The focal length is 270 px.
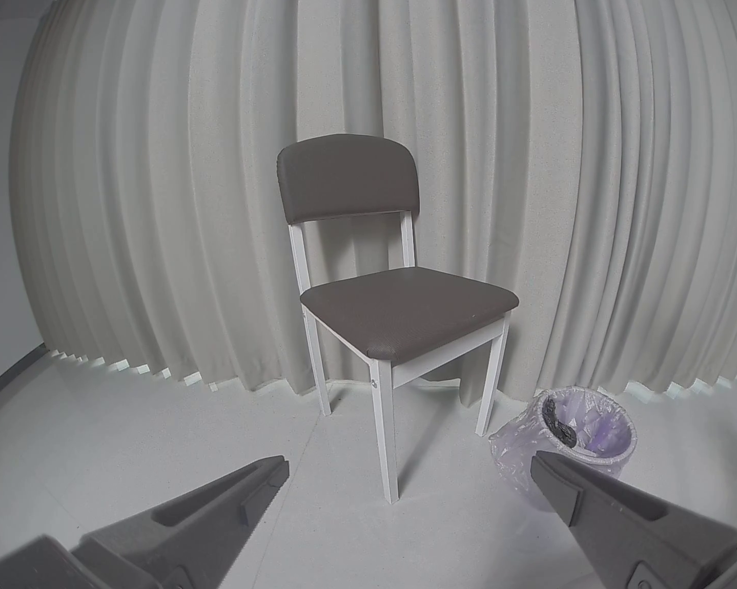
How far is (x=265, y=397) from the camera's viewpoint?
913 millimetres

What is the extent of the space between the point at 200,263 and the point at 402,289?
66.1 centimetres

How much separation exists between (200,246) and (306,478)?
748mm

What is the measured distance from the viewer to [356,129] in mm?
665

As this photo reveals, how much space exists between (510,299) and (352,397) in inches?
24.76

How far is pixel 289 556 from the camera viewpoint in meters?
0.39

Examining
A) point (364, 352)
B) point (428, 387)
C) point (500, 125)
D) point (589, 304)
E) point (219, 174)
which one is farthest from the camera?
point (428, 387)

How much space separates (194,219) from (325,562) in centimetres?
96.1

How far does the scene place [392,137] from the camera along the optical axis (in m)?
0.72

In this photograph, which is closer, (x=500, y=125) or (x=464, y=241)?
(x=500, y=125)

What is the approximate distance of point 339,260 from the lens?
79.5 cm

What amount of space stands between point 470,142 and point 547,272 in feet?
1.34

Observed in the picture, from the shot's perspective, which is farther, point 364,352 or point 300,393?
point 300,393

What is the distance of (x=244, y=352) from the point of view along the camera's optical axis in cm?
89.2

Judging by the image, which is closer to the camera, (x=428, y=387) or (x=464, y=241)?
(x=464, y=241)

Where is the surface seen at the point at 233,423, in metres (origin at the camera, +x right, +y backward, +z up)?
(-0.468, -0.792, -0.418)

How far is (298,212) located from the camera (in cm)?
59.9

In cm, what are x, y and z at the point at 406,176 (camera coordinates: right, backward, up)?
(9.8, -71.7, 33.3)

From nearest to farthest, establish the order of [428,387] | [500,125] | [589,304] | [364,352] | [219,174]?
1. [364,352]
2. [500,125]
3. [589,304]
4. [219,174]
5. [428,387]

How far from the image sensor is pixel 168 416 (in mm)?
812

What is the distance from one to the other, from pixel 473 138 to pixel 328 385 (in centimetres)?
91.6

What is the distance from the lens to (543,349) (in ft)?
2.22

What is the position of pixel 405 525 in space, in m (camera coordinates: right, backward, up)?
(0.067, -0.449, -0.505)
